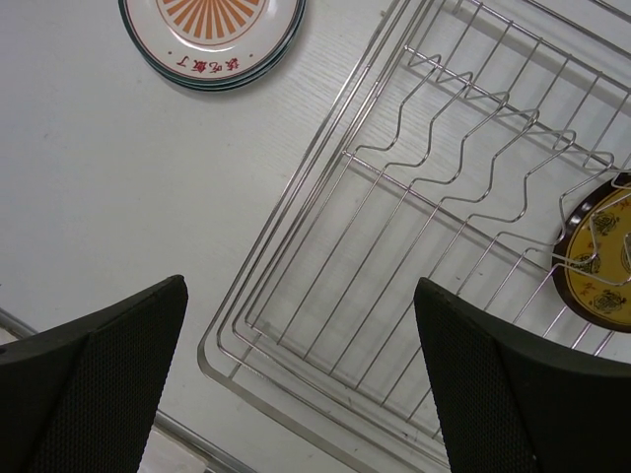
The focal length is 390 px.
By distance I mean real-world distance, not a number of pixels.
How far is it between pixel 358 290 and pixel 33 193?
37.3cm

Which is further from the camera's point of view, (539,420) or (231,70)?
(231,70)

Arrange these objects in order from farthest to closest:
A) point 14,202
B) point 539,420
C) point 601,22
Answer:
1. point 14,202
2. point 601,22
3. point 539,420

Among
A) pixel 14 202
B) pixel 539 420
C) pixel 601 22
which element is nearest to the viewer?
pixel 539 420

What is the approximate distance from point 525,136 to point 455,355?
33.2cm

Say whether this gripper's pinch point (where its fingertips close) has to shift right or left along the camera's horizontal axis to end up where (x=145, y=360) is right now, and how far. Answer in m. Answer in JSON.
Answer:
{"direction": "left", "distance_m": 0.044}

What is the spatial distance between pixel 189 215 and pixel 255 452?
27.2 cm

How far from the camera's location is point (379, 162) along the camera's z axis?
1.254ft

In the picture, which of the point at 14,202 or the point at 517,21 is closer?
the point at 517,21

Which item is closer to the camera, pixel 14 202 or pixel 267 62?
pixel 267 62

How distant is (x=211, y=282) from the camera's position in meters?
0.413

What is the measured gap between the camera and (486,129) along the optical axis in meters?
0.368

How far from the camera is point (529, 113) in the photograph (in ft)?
1.189

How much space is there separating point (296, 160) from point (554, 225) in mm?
260

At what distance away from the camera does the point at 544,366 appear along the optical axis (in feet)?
0.222

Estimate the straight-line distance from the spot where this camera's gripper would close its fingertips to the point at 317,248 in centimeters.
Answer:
24.8

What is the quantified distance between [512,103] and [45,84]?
480 mm

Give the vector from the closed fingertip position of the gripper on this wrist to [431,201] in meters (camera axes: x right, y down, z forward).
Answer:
(0.120, -0.057, 0.230)

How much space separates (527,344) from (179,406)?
0.432 meters

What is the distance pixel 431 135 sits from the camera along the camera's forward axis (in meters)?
0.373

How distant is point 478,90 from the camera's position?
362 millimetres

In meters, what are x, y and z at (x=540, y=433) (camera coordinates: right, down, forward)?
(0.039, 0.033, 0.067)

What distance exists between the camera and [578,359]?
2.93 inches

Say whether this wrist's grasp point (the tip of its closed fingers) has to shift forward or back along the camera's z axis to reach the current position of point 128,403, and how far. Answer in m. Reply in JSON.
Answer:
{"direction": "back", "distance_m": 0.045}

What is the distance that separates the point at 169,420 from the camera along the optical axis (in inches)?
17.09

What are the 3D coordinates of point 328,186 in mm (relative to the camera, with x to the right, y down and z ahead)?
(13, -56, 390)

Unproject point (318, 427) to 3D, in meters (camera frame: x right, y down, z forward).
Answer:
(0.003, 0.200, 0.416)
